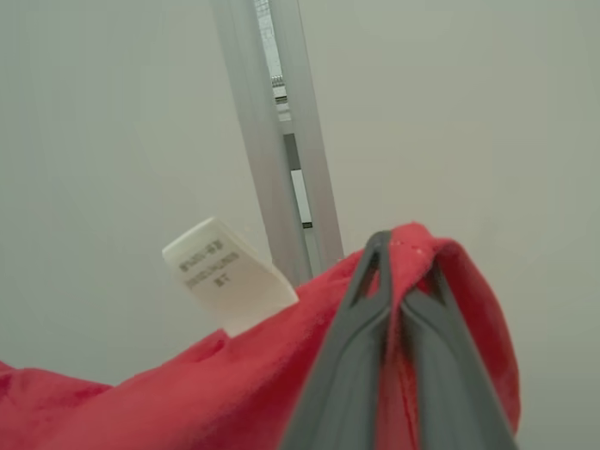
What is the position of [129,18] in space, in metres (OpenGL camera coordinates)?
(-0.181, 0.223, -0.484)

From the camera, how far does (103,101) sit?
1.697 feet

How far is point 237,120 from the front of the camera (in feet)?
1.539

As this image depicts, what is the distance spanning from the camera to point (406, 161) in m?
0.414

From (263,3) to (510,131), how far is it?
28.0cm

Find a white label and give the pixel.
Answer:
[223,272]

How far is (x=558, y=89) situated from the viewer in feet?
1.143

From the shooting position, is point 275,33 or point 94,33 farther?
point 94,33

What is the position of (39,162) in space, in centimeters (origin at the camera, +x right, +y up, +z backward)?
(-30.9, 7.6, -56.5)

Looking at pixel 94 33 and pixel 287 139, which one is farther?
pixel 94 33

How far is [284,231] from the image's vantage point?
48.3cm

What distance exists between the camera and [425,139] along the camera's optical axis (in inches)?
15.82

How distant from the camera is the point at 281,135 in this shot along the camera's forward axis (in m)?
0.457

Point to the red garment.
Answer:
(116, 434)

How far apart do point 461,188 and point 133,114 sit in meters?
0.368

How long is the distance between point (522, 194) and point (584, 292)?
11.9 centimetres

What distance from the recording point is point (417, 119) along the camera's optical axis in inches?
15.74

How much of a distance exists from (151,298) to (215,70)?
286 mm

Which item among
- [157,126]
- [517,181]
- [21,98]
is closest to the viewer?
[517,181]
